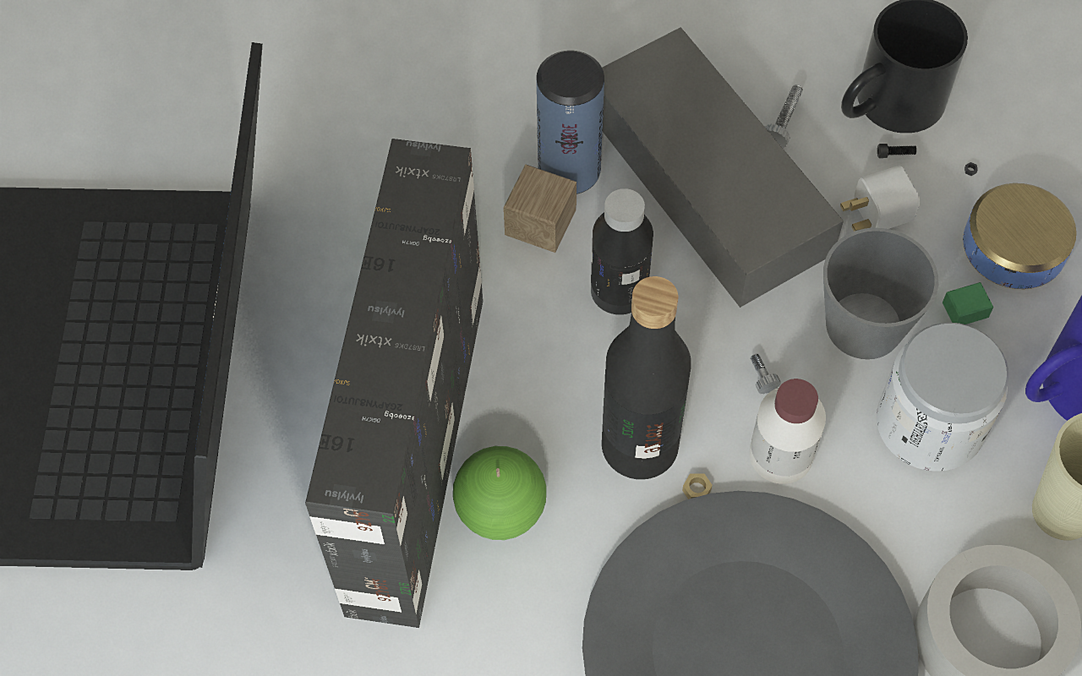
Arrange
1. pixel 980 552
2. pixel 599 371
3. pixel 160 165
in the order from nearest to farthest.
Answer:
pixel 980 552 → pixel 599 371 → pixel 160 165

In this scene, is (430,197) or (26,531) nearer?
(430,197)

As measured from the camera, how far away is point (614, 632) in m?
1.211

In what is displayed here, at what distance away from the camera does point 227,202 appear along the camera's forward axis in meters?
1.391

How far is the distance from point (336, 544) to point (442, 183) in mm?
256

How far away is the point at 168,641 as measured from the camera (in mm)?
1224

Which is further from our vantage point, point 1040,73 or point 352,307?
point 1040,73

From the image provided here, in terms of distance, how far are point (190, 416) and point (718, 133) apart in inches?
18.95

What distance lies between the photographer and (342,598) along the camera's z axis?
1194 mm

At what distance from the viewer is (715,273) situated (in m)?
1.362

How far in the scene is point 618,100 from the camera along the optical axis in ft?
4.548

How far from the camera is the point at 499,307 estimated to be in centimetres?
135.5

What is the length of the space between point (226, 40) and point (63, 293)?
11.27 inches

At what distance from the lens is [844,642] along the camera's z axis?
121.5cm

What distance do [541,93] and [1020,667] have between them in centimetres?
55.2

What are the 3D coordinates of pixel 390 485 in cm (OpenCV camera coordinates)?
(-9.4, 9.2, 104.4)

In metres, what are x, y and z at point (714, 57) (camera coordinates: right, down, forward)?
(0.153, -0.247, 1.472)
